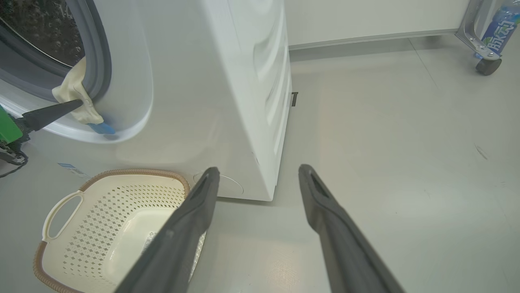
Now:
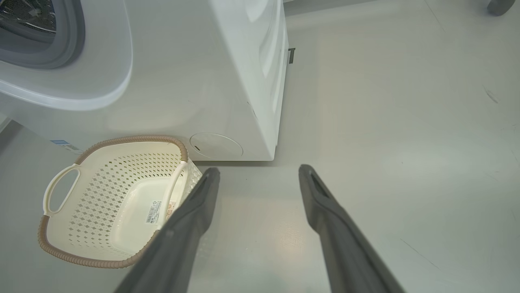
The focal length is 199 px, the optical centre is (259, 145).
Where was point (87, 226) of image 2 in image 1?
[81, 254]
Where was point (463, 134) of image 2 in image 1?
[455, 187]
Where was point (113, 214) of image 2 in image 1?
[109, 242]
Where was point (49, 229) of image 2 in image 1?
[45, 255]
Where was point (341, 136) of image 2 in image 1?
[339, 181]
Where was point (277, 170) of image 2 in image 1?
[276, 209]
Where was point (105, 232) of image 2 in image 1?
[99, 261]
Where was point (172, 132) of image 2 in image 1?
[177, 168]
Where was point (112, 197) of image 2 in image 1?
[110, 225]
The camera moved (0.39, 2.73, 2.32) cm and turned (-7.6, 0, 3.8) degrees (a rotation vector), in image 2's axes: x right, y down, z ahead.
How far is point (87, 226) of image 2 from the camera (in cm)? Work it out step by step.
Match in image 1: (81, 254)
Lens distortion: too large to triangulate
Depth ≈ 41.6 cm
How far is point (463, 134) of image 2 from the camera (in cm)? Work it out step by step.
Match in image 1: (455, 187)
Lens distortion: too large to triangulate
Depth ≈ 36.8 cm
